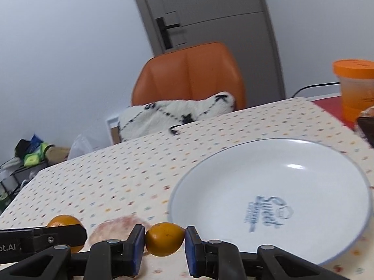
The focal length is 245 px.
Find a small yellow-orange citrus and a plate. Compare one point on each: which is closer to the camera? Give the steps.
Small yellow-orange citrus: at (164, 239), depth ≈ 13.3 cm
Plate: at (323, 166), depth ≈ 24.1 cm
Compare the depths: 13.3 < 24.1
Answer: small yellow-orange citrus
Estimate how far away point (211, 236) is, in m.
0.238
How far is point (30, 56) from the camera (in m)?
1.534
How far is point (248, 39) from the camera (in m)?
1.468
